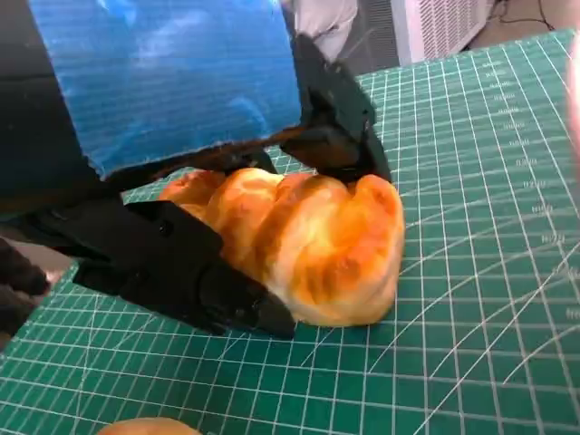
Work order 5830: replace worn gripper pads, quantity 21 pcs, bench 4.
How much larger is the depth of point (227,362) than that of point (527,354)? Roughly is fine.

3cm

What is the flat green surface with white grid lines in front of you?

A cutting mat

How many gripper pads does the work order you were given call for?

The work order calls for 21 gripper pads.

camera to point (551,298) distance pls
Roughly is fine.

12cm

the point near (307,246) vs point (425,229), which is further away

Point (425,229)

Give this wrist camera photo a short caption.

A black gripper holds a golden-brown bread roll above a green cutting mat.

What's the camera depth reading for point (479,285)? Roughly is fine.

13cm

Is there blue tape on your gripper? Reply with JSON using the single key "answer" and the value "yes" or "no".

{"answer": "yes"}

